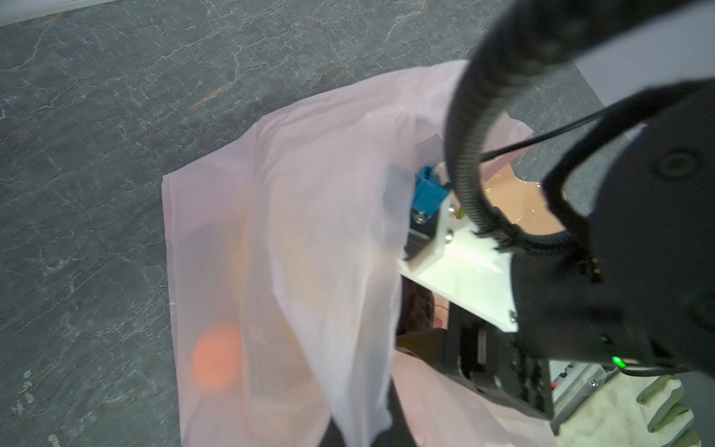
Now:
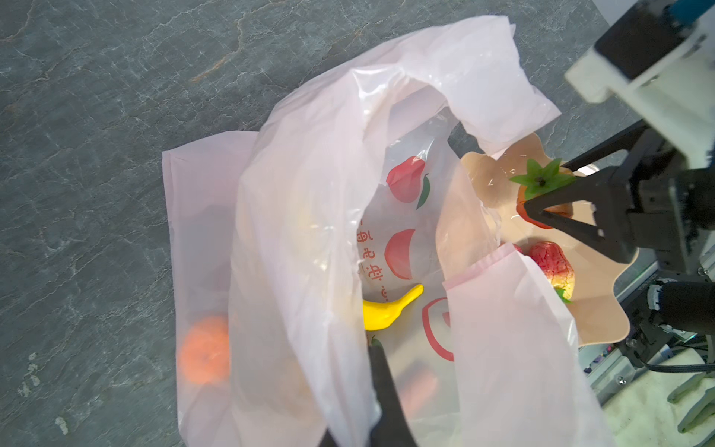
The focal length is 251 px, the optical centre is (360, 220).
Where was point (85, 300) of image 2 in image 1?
[82, 317]
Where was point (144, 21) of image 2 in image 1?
[147, 54]
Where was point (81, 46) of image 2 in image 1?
[86, 77]
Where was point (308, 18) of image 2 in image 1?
[299, 51]
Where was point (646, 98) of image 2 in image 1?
moved
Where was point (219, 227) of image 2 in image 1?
[215, 244]
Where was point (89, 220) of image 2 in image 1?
[88, 239]
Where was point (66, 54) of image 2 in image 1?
[71, 84]
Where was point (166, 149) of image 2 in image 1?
[165, 172]
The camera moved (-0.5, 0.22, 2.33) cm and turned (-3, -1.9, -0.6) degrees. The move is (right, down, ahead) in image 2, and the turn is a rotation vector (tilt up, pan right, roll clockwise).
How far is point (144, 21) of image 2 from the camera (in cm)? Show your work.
In image 1: (147, 54)
Lens distortion: small, but non-square pixels can throw off triangulation
Estimated depth ≈ 32.6 cm
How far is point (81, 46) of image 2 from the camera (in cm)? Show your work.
In image 1: (86, 77)
Lens distortion: small, but non-square pixels can throw off triangulation
Estimated depth ≈ 30.7 cm
